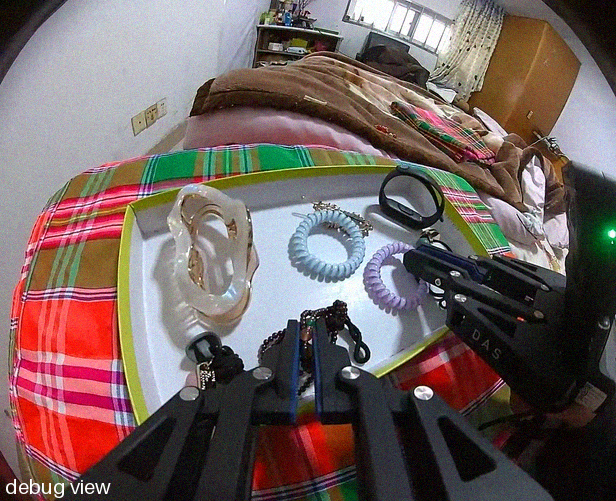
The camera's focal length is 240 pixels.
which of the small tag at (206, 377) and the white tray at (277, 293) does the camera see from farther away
That would be the white tray.
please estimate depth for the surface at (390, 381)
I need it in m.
The surface at (390, 381) sits about 0.131 metres away.
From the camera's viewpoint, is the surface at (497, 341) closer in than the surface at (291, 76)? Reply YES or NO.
YES
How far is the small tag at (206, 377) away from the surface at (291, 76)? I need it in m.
I'd say 0.510 metres.
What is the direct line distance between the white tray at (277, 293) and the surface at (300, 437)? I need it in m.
Best guess: 0.090 metres.
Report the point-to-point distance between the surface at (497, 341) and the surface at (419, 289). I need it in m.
The distance is about 0.091 metres.
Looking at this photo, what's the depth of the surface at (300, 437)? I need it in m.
About 0.106 metres from the camera.
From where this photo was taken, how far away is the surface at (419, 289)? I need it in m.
0.166 metres.
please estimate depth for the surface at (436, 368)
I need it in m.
Estimated at 0.140 metres.
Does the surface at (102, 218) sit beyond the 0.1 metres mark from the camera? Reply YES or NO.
YES
